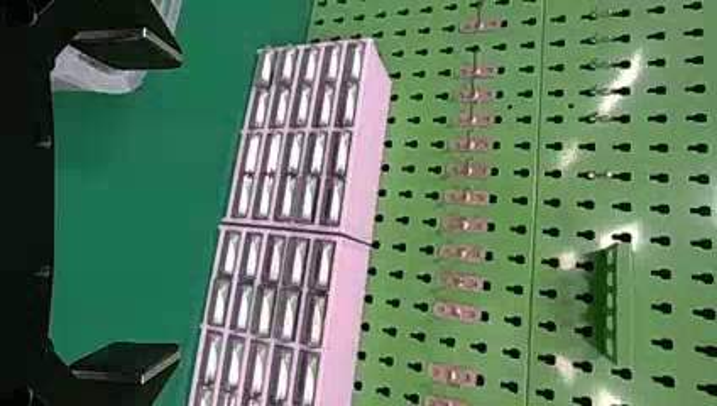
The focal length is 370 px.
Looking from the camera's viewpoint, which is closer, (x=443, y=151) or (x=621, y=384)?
(x=621, y=384)

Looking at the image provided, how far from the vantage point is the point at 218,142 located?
59.7 cm

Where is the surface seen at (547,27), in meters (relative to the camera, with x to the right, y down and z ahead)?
(0.344, -0.329, 0.667)

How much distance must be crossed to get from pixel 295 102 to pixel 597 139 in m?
0.509

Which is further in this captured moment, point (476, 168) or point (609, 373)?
point (476, 168)

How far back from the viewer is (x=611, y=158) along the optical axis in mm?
588

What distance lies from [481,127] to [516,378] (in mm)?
424

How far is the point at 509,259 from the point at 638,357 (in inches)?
8.59

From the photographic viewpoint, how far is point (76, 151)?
0.393 m

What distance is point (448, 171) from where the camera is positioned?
0.666 metres

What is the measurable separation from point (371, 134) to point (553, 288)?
0.390m

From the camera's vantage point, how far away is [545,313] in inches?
22.45

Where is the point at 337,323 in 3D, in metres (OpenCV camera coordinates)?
(-0.034, 0.177, 0.549)

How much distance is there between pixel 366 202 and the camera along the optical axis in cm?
63.7

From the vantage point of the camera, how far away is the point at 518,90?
2.160ft

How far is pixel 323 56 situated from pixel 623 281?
0.564 metres

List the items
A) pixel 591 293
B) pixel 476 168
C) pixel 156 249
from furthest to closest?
pixel 476 168
pixel 591 293
pixel 156 249

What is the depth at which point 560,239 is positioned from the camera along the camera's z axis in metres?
0.585

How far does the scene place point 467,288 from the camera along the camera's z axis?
2.015 feet

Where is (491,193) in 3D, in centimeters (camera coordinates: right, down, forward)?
(22.8, -2.2, 63.4)

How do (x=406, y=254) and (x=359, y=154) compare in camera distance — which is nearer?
(x=359, y=154)

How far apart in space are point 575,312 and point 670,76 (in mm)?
412

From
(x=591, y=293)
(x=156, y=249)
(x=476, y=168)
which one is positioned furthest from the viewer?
(x=476, y=168)
